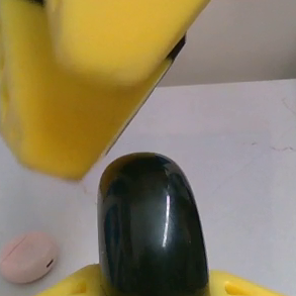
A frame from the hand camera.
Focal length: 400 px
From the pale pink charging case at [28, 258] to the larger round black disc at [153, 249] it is 288 millimeters.
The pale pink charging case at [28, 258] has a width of 50 millimeters.
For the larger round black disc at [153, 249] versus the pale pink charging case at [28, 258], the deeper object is the pale pink charging case.
